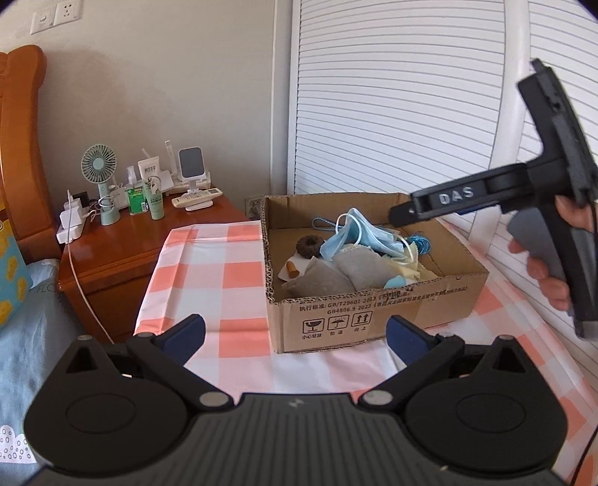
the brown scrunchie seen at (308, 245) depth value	40.1 centimeters
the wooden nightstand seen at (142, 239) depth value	56.0 centimeters
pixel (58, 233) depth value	51.7 centimeters
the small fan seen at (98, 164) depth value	55.2 centimeters
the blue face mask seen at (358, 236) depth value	38.5 centimeters
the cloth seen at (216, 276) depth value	37.8 centimeters
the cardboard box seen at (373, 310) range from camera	25.8 centimeters
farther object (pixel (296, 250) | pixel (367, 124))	pixel (367, 124)
